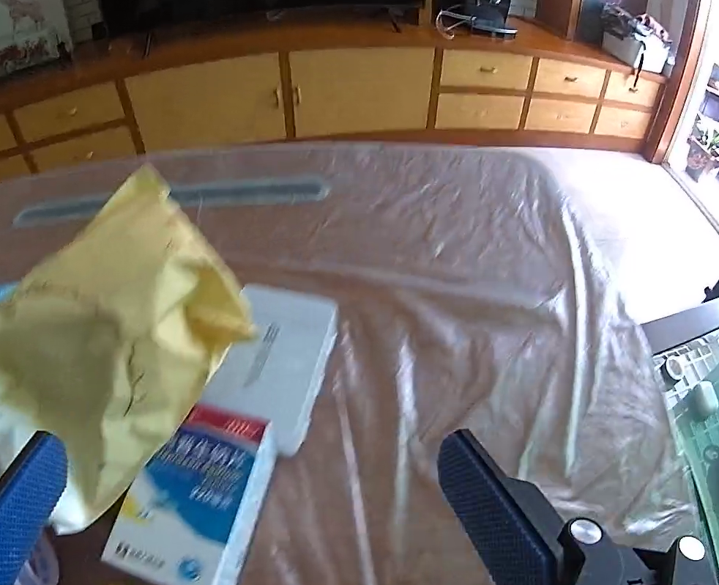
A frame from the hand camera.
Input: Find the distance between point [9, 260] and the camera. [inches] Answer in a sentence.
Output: In this image, the depth of point [9, 260] is roughly 10 in.
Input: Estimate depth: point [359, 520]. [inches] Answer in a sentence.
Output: In this image, the depth of point [359, 520] is roughly 7 in.
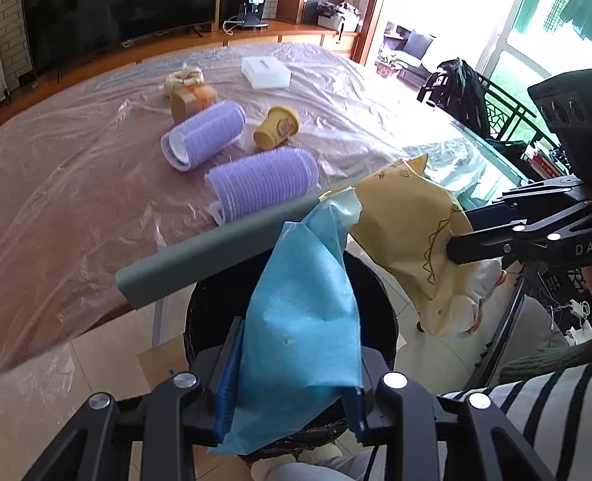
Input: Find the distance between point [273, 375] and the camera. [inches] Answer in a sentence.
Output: In this image, the depth of point [273, 375] is roughly 3 in.
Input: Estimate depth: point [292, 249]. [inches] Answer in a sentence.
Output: In this image, the depth of point [292, 249] is roughly 4 in.
